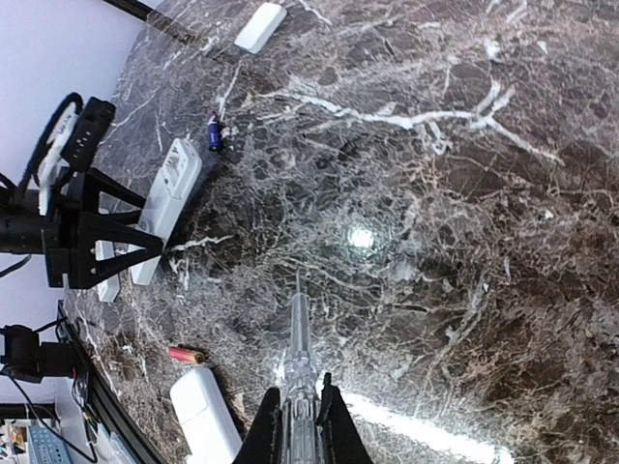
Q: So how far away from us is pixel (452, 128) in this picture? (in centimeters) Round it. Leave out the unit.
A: 16
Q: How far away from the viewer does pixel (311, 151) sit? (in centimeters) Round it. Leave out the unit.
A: 21
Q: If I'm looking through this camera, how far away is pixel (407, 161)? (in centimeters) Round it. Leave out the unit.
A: 17
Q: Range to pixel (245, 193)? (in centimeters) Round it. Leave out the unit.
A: 25
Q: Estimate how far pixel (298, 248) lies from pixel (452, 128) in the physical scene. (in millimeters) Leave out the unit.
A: 116
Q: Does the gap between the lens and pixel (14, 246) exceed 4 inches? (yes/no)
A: Yes
